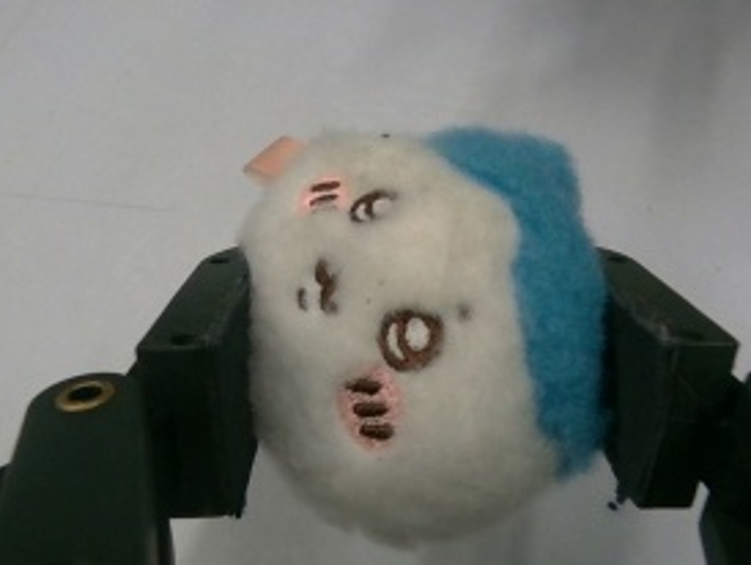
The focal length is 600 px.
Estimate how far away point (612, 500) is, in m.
0.134
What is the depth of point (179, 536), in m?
0.149
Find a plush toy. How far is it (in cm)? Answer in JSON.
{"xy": [423, 357], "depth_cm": 7.5}
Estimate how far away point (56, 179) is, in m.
0.225
